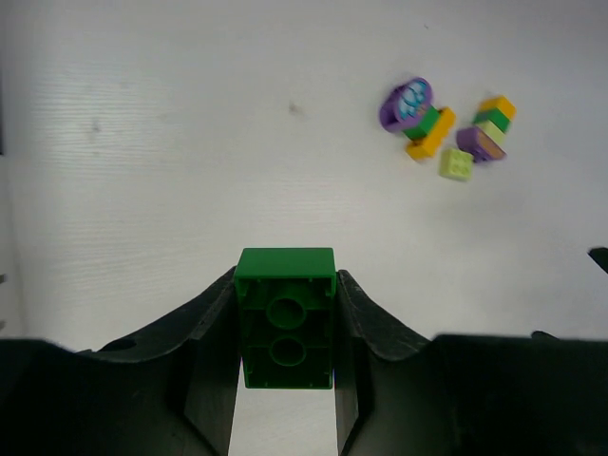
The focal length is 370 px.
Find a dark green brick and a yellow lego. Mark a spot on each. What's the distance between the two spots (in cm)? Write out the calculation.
Dark green brick: pixel (495, 114), depth ≈ 46.6 cm
Yellow lego: pixel (421, 149), depth ≈ 43.1 cm
Offset across the image ≈ 11.9 cm
Depth offset = 46.6 - 43.1 = 3.5 cm
Total distance = √(offset across the image² + depth offset²) = √(11.9² + 3.5²) = 12.4 cm
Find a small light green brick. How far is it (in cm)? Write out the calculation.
Location: (457, 161)
Edges: (453, 179), (459, 150)
Size in pixels = √((459 - 453)² + (179 - 150)²) = 30 px
Real size ≈ 3.6 cm
Depth = focal length × real size / size in pixels = 370 × 3.6 / 30 = 44.4 cm
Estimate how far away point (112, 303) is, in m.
0.337
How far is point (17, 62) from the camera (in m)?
0.300
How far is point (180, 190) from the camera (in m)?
0.354
